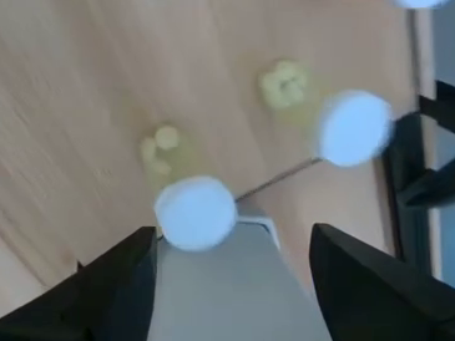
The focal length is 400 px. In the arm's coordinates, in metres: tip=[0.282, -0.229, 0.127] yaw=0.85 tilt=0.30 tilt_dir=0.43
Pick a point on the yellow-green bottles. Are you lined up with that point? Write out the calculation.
Yellow-green bottles: at (195, 212)
Spot straight below the gripper: (201, 185)
Error right in the image ≈ -0.003 m
Error up in the image ≈ -0.009 m
Image right, in the arm's axes = (cos(yaw), sin(yaw)) = (cos(0.85), sin(0.85)) = (0.660, 0.751)
Image up, in the arm's axes = (-sin(yaw), cos(yaw)) = (-0.751, 0.660)
Move = error right × image right + error up × image up = -0.003 × (0.660, 0.751) + (-0.009) × (-0.751, 0.660) = (0.005, -0.008) m
Target = tip + move = (0.282, -0.229) + (0.005, -0.008) = (0.287, -0.237) m
Length of the move = √(0.005² + (-0.008)²) = 0.009 m
Lined up (within 0.02 m)? 0.009 < 0.02, so yes
